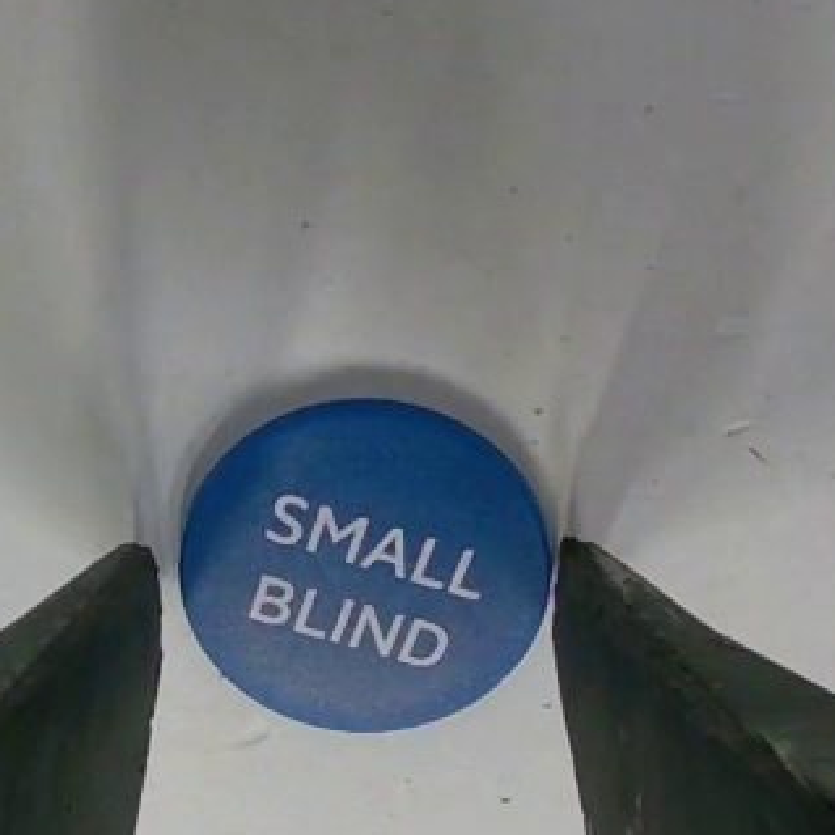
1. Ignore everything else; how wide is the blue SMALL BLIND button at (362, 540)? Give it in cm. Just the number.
4.8
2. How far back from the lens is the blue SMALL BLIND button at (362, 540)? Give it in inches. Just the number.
5.7
